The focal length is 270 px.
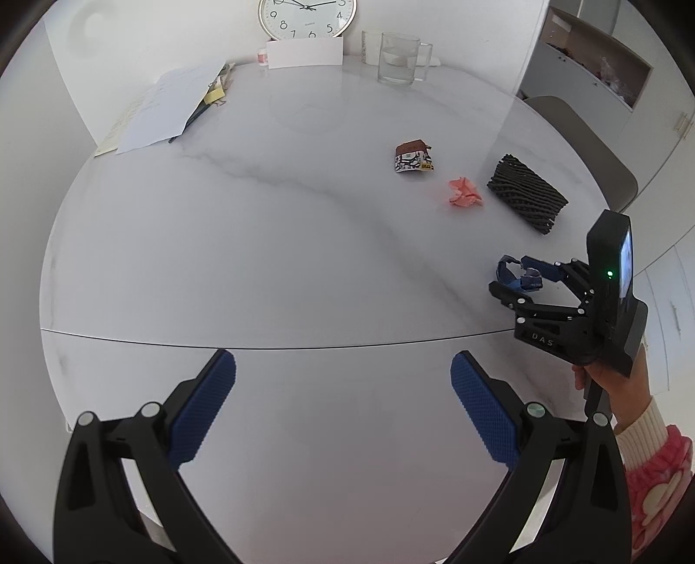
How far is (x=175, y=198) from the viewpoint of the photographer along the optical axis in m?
0.307

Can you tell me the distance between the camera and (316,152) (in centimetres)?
34.3

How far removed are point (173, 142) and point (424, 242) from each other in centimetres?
46.1

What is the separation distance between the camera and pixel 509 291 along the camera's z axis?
224mm

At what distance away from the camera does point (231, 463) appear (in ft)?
0.597

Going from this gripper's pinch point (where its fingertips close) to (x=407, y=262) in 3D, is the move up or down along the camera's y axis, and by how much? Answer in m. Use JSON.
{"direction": "up", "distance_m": 0.056}

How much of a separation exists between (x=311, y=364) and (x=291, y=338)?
1.19 inches

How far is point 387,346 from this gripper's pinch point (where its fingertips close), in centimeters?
11.3

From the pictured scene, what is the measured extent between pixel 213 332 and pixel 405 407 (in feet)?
0.625

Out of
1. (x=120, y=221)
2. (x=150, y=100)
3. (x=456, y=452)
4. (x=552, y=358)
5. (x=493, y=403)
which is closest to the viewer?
(x=493, y=403)

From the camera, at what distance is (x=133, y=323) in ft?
0.758

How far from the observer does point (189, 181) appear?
1.051 ft

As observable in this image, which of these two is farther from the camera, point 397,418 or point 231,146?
point 231,146

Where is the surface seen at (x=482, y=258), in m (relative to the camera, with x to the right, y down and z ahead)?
(0.159, -0.028, 0.276)

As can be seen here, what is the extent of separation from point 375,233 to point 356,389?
161 mm

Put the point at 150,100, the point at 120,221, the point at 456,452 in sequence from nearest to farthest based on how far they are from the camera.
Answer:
the point at 456,452 < the point at 120,221 < the point at 150,100

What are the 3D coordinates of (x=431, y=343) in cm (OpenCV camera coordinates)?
(8.2, 5.6, 23.5)

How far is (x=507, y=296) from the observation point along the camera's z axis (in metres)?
0.224

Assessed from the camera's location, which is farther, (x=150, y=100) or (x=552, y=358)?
(x=150, y=100)

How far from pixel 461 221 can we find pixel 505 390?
263 millimetres

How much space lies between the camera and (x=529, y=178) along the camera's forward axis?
30.9cm

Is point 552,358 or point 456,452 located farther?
point 552,358

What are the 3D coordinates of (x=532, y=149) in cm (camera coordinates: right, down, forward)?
(39.1, -27.6, 39.7)

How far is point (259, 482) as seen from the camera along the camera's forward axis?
0.580 feet

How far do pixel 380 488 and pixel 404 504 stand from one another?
3.0 centimetres

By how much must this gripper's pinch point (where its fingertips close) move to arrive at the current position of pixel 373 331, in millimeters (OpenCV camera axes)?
(28, 9, 109)

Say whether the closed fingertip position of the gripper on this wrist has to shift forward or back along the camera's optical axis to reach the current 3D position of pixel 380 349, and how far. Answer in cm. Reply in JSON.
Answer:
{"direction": "forward", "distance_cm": 10.1}
